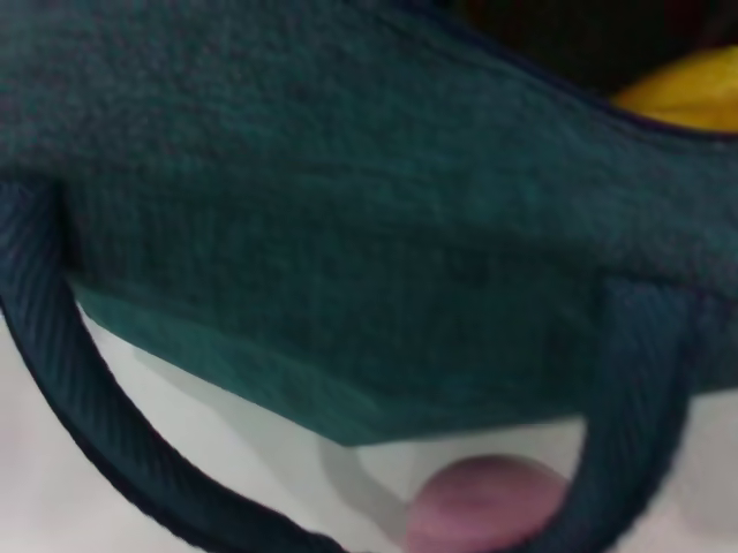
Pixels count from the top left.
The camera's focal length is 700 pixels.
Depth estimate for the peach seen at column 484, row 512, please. 8.8 inches
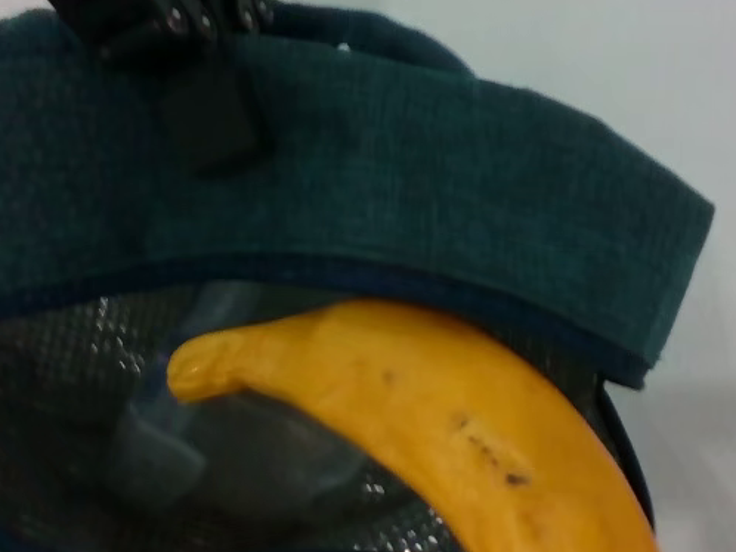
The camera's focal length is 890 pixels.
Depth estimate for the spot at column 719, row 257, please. 16.2 inches
